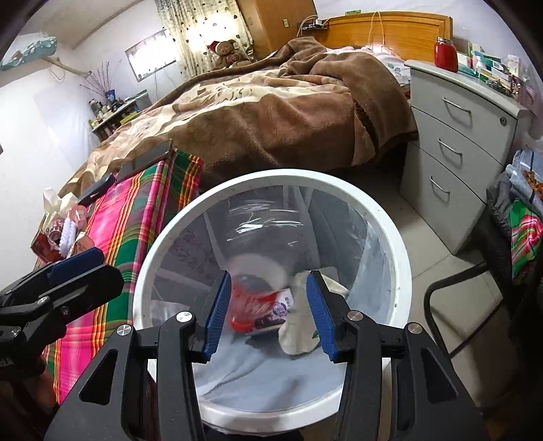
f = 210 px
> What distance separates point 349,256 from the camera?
approx. 21.8 cm
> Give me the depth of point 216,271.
approx. 27.0 cm
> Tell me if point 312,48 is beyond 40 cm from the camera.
yes
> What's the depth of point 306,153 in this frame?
approx. 57.1 cm
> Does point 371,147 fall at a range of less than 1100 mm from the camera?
yes
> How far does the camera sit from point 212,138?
approx. 56.3 cm
